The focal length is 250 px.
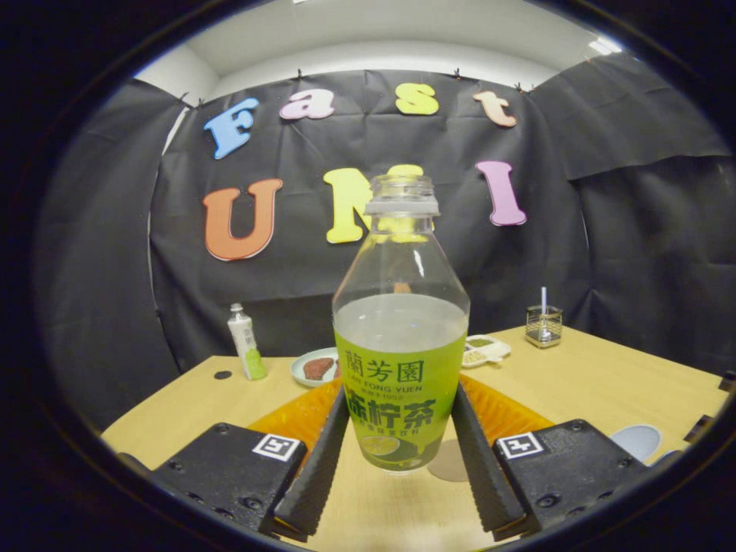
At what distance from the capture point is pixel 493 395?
0.322 ft

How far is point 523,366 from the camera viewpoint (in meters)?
0.424

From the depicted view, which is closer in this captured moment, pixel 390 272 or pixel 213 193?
pixel 390 272

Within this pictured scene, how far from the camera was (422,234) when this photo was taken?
100 mm

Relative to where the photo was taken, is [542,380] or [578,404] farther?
[542,380]

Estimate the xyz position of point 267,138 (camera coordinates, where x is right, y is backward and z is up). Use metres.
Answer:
(-0.376, -0.696, 0.562)

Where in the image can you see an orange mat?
(296, 418)

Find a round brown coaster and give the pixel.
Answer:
(448, 462)

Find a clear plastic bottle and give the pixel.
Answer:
(399, 337)

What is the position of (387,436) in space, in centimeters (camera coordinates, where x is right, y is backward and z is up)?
(0.7, -9.7, -9.1)

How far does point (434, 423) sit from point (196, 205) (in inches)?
38.17

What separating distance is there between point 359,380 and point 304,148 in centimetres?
84.1

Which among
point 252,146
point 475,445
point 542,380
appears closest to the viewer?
point 475,445

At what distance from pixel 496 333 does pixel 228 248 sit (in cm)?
90.5

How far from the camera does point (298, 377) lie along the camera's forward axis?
45.4 centimetres

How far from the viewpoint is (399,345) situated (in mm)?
86

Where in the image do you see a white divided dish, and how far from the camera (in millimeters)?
(486, 349), 519 millimeters

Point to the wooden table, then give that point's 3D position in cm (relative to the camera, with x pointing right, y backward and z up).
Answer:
[587,376], at (42.8, -29.7, -23.0)

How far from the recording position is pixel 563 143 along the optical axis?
65.6cm

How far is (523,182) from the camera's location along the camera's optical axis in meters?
0.711

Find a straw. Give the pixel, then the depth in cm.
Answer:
[543, 300], 53.1 cm

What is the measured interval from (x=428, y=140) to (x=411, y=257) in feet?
2.708

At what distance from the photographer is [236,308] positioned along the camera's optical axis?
491 mm
